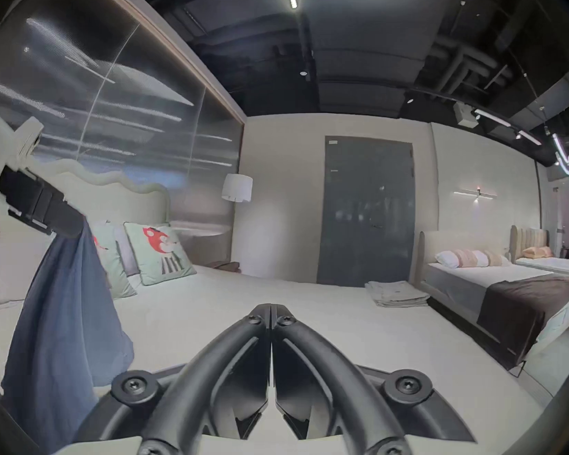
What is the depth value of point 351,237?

Its depth is about 2.715 meters.

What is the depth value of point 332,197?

Its depth is about 2.780 meters.

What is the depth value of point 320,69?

Its depth is about 1.847 meters.

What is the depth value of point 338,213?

Its depth is about 2.758 meters.

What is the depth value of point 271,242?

Its depth is about 2.927 meters.

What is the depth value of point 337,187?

Its depth is about 2.768 meters.

